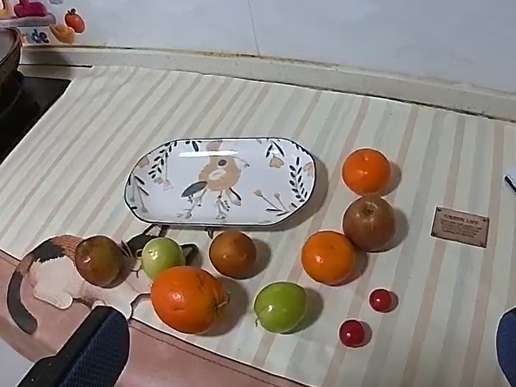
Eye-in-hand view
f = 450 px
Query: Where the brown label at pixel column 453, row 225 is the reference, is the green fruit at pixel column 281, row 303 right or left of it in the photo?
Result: left
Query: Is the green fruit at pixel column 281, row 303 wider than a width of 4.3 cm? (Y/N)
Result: Y
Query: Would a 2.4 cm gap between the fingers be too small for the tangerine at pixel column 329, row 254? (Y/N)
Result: Y
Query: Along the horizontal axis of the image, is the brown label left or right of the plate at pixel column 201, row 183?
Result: right
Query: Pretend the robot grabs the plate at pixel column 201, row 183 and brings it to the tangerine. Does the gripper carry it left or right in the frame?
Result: right
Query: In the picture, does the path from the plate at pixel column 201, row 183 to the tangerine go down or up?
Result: down
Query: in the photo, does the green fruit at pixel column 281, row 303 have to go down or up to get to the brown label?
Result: up
